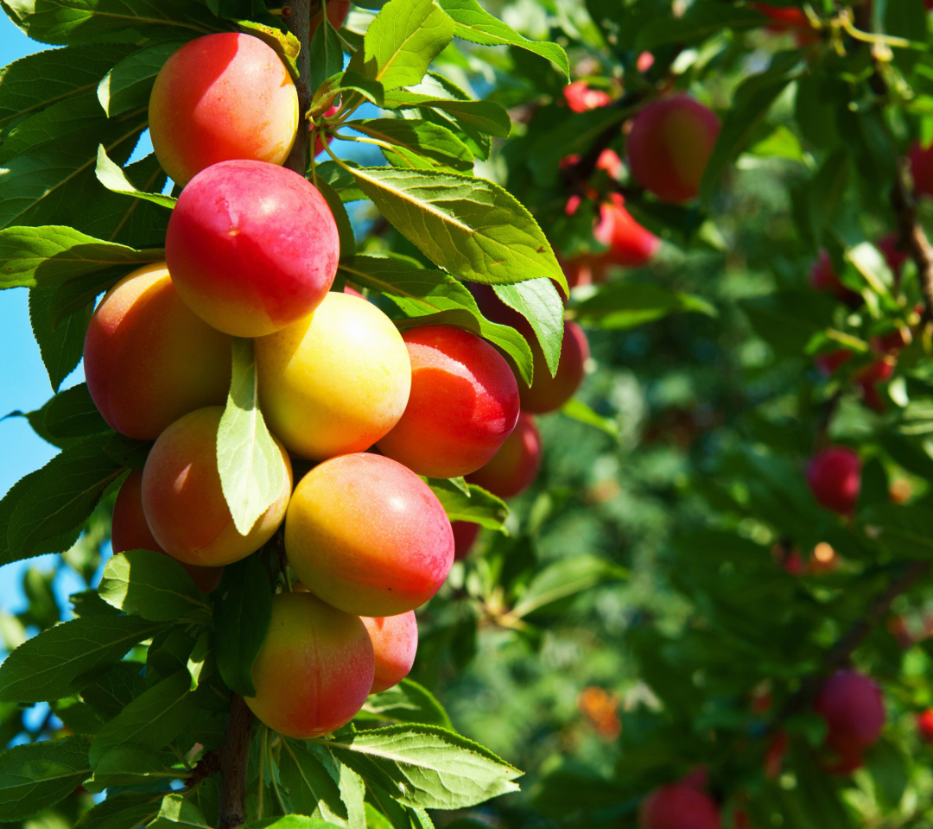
<question>What's the distance to the green leaf at x=462, y=224 from the camera position?
(1) 57.2 centimetres
(2) 34.1 centimetres
(3) 20.4 centimetres</question>
<answer>2</answer>
<question>Calculate the distance from the spot at pixel x=44, y=270 to the cluster of plums at x=302, y=396.
(1) 4.4 centimetres
(2) 7.4 centimetres</question>
<answer>2</answer>
<question>How much distance separates the camera from the pale green leaf at x=247, y=446?
(1) 30.5 centimetres
(2) 18.6 centimetres</question>
<answer>1</answer>
<question>the depth at the red and yellow plum at x=251, y=246?
(1) 67.4 centimetres
(2) 99.7 centimetres
(3) 30.8 centimetres
(4) 45.6 centimetres</question>
<answer>3</answer>
<question>Quick check: how far is the green leaf at x=462, y=224 from the pale green leaf at x=247, y=446?
(1) 4.9 centimetres
(2) 2.8 centimetres
(3) 8.5 centimetres
(4) 14.7 centimetres</question>
<answer>3</answer>
<question>Is the camera more than 20 centimetres away from the cluster of plums at x=302, y=396?
(1) Yes
(2) No</question>
<answer>1</answer>
